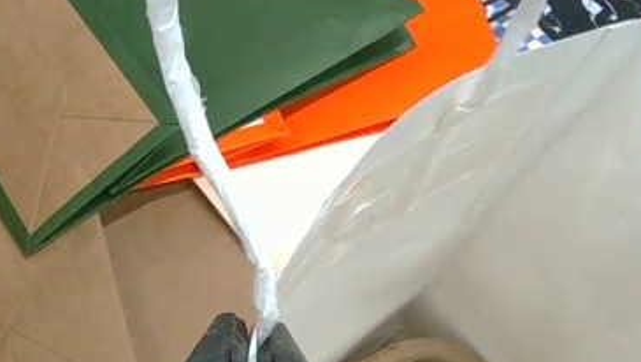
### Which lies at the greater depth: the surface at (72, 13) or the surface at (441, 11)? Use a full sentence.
Of the surface at (72, 13) and the surface at (441, 11), the one with the larger depth is the surface at (441, 11).

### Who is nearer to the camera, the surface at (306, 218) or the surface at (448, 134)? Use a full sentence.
In the comparison between the surface at (306, 218) and the surface at (448, 134), the closer to the camera is the surface at (448, 134).

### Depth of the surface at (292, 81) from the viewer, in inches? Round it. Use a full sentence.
The depth of the surface at (292, 81) is 17 inches.

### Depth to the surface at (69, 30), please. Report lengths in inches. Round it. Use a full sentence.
The surface at (69, 30) lies at roughly 17 inches from the camera.

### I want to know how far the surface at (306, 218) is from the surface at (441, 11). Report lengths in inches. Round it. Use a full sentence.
The estimated distance from the surface at (441, 11) to the surface at (306, 218) is 7 inches.

